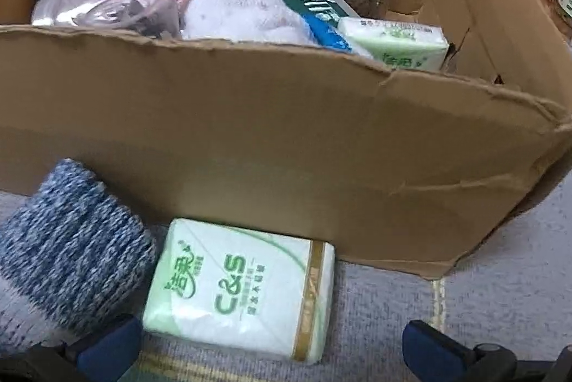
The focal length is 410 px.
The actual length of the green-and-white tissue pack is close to 6.5cm.
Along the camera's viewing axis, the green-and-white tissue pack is 14.0cm out.
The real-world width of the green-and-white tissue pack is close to 4.4cm.
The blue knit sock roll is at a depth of 11.6cm.
